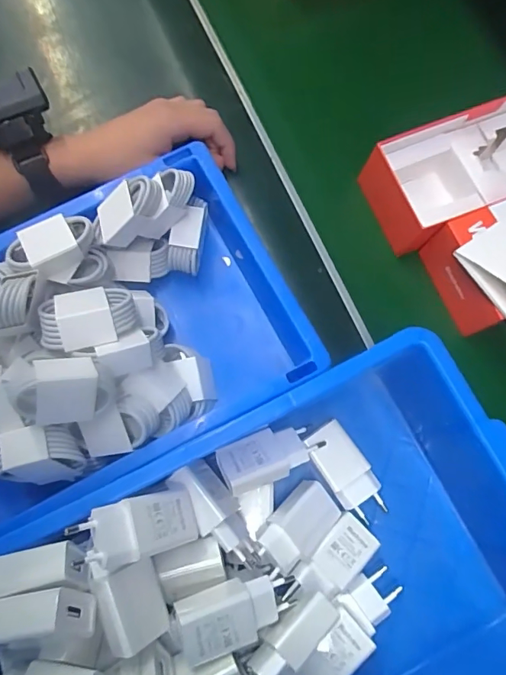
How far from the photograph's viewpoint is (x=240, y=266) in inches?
16.21

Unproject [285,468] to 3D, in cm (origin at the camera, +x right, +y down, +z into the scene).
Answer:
(2.3, 9.9, 34.2)

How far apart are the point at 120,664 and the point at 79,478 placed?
12.0 cm

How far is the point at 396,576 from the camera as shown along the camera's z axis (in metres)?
0.36

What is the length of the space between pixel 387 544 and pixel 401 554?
0.044 ft

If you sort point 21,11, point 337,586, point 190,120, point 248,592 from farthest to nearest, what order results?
point 21,11
point 190,120
point 337,586
point 248,592

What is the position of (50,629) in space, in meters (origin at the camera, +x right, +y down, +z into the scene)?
(-0.107, 0.154, 0.227)

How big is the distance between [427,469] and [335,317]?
0.497ft

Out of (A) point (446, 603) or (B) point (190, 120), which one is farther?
(B) point (190, 120)

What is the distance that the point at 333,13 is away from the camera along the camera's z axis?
0.63 m

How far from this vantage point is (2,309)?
30.1cm

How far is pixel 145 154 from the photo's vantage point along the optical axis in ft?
1.25

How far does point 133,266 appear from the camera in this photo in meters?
0.38

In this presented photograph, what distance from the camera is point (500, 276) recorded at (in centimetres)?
35.7

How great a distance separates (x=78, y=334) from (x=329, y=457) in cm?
20.8

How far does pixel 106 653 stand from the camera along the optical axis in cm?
27.8

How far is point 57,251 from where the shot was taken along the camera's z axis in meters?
0.32

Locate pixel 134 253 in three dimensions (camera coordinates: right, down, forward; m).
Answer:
(-0.097, -0.066, 0.373)

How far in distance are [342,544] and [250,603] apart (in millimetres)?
89

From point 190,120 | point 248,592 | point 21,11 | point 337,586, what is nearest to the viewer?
point 248,592

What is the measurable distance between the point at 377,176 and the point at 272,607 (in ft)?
1.18

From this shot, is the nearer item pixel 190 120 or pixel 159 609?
pixel 159 609
